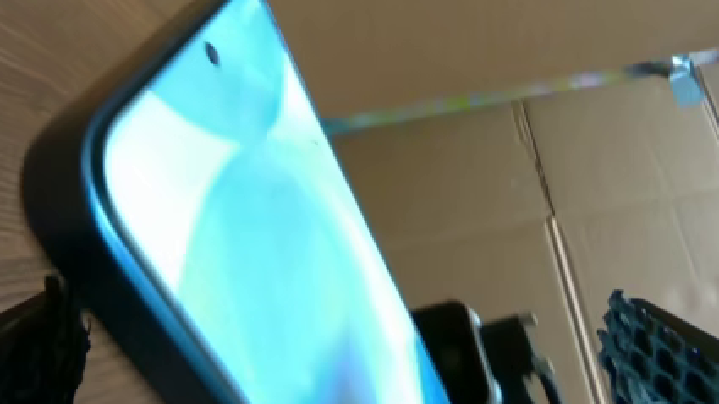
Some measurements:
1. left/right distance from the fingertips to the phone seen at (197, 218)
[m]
About 0.016 m left, I think.
